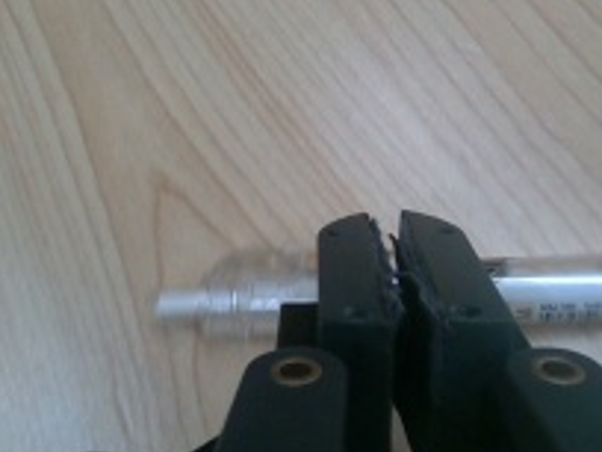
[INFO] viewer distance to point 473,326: 70 millimetres.
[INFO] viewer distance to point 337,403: 61 millimetres.
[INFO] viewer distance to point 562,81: 134 millimetres.
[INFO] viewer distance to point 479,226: 124 millimetres.
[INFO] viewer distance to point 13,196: 147 millimetres.
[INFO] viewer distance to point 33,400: 126 millimetres.
